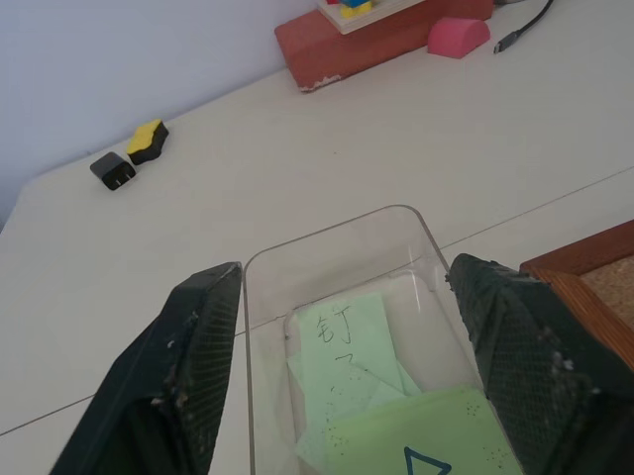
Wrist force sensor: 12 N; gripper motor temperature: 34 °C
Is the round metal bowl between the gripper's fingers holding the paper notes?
The notes are in a clear, roughly rectangular container, not a round metal bowl.
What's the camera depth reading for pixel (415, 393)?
8.1 inches
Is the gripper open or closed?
The gripper is open, with its two fingers spread wide apart.
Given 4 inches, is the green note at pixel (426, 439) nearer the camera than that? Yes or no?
No
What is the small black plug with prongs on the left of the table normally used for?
Powering or charging devices
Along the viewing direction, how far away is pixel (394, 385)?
8.3 inches
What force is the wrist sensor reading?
12 N
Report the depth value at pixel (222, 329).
3.2 inches
